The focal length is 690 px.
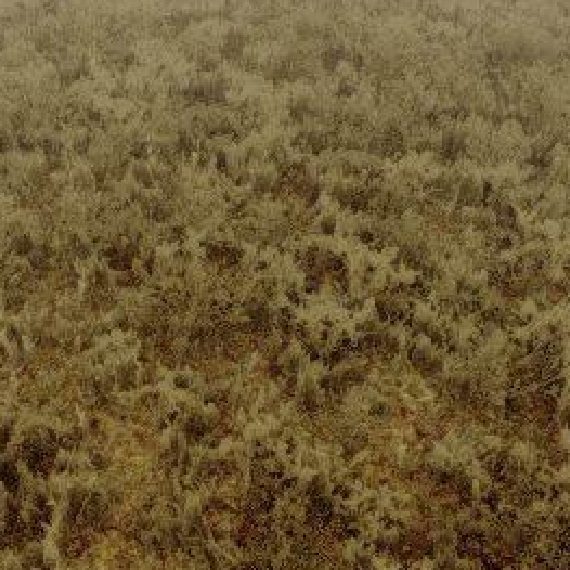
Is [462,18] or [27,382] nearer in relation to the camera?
[27,382]

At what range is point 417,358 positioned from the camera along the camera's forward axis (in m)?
5.08

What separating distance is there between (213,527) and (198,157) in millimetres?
3721

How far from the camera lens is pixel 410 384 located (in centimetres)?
497

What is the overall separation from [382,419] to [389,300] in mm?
1038

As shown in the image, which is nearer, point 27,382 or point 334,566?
point 334,566

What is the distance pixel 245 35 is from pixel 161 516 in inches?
253

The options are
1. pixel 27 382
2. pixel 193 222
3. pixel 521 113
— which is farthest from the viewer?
pixel 521 113

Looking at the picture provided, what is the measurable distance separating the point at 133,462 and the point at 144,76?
163 inches

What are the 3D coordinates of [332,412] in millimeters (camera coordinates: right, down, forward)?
(262, 797, 4744)

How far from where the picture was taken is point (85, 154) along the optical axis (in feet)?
19.6

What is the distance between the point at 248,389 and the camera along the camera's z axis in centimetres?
460

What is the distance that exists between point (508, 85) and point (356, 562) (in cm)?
536

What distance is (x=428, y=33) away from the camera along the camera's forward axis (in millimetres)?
8407

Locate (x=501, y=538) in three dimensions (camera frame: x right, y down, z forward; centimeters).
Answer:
(112, 134, 425)

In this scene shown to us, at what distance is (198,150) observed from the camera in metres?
6.47

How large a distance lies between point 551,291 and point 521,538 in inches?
89.6

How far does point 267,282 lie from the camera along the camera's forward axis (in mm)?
5063

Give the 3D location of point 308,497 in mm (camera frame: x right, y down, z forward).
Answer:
(88, 1136, 4055)

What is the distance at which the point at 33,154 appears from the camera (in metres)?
5.86

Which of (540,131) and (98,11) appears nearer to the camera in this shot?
(540,131)

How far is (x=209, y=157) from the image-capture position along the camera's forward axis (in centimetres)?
637

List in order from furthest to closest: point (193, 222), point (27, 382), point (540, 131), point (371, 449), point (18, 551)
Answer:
point (540, 131) > point (193, 222) > point (27, 382) > point (371, 449) > point (18, 551)
